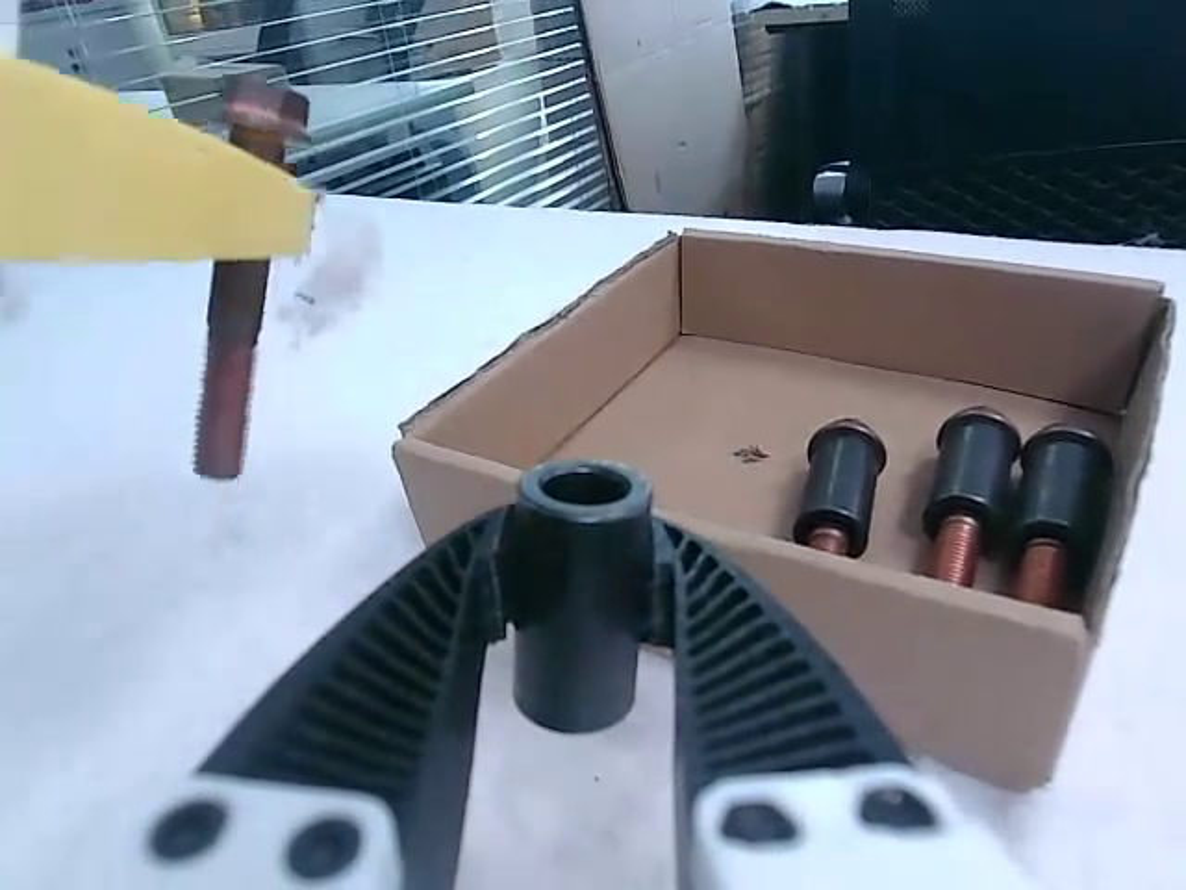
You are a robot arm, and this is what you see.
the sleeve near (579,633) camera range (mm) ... 115
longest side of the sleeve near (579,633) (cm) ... 4.0
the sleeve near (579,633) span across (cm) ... 2.1
